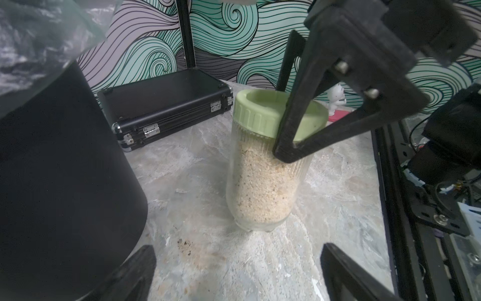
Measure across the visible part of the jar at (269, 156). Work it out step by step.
True size ≈ 13.5 cm
Edge pixels: (263, 230), (276, 91)
Size in the image = √((276 − 263)² + (230 − 91)²) = 140 px
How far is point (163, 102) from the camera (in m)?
0.400
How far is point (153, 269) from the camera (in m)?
0.093
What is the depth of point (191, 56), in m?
0.736
